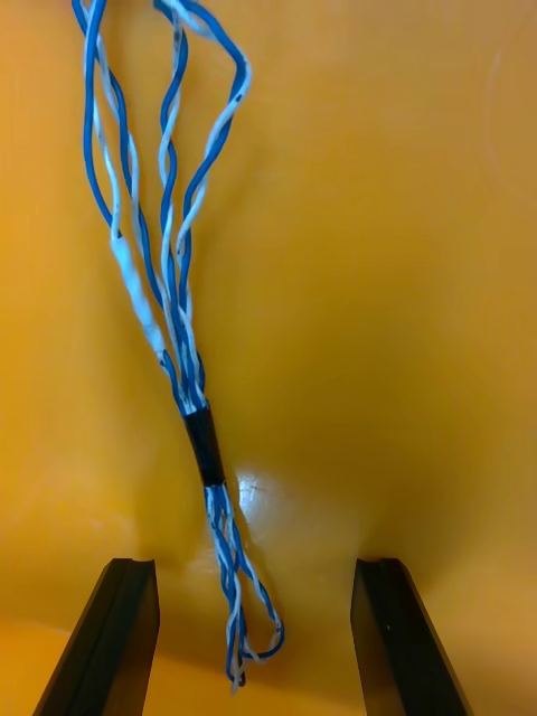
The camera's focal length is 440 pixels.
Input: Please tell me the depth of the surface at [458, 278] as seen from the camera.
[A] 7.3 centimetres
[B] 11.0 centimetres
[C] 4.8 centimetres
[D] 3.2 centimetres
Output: A
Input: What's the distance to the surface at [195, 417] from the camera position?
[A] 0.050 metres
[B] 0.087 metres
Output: B
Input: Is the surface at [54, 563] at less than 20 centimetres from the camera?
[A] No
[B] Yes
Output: B
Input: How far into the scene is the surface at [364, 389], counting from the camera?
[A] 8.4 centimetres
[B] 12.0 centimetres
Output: A
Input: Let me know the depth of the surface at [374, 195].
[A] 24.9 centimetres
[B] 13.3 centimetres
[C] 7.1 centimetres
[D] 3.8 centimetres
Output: C
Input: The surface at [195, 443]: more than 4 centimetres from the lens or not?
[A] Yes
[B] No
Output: A
